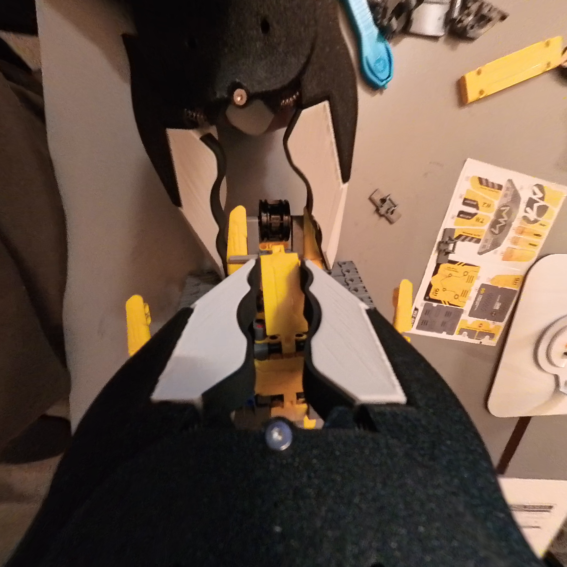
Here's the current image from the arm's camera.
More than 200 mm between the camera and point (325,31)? no
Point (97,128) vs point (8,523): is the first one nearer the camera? yes
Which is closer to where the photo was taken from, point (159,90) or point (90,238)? point (159,90)
